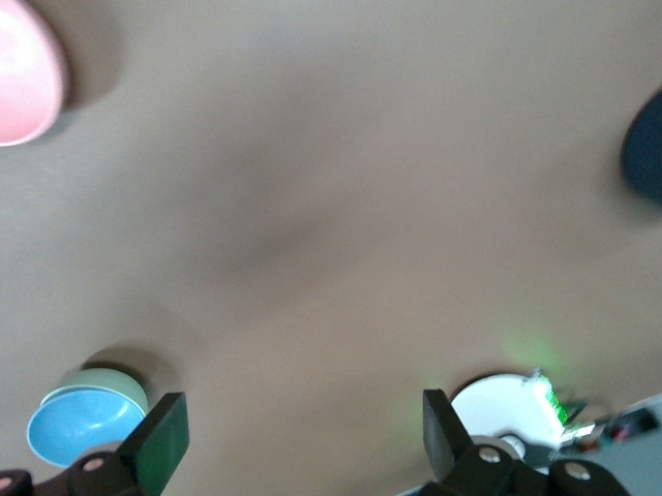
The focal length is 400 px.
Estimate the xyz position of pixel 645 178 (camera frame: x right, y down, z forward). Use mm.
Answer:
(327, -75, 415)

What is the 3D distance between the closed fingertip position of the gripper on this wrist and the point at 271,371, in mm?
453

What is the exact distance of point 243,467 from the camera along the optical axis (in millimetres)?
718

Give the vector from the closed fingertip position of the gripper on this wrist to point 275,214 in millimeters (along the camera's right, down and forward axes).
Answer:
(-56, -100, 297)

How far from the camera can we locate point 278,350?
0.57 metres

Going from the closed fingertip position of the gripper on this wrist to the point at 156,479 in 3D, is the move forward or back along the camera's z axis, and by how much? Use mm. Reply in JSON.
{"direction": "back", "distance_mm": 41}

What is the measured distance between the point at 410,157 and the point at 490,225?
0.455ft

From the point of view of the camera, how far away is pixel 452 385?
0.63m

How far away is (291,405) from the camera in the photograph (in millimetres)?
636

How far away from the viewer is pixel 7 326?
0.52m

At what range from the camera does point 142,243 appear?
0.47 m

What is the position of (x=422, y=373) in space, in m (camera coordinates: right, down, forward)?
(0.137, 0.191, 0.614)

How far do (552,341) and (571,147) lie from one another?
303 mm

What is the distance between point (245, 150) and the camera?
1.380ft

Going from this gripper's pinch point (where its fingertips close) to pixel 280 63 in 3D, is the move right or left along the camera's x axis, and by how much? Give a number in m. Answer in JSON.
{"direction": "left", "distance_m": 0.039}

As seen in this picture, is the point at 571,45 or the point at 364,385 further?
the point at 364,385

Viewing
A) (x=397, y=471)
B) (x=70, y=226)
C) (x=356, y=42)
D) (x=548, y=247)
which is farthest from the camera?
(x=397, y=471)

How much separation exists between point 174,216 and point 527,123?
40.1 cm

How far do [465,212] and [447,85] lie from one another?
14.8 cm

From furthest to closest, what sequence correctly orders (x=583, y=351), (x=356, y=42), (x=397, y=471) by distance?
(x=397, y=471), (x=583, y=351), (x=356, y=42)

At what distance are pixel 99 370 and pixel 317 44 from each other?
0.50 metres

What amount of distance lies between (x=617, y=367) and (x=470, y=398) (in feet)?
0.81

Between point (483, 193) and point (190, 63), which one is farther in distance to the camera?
point (483, 193)

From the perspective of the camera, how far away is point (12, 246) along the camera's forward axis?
0.46 m

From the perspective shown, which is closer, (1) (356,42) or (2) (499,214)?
(1) (356,42)

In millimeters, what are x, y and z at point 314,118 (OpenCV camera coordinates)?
(-19, -134, 407)

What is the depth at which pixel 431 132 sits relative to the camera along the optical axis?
1.386ft
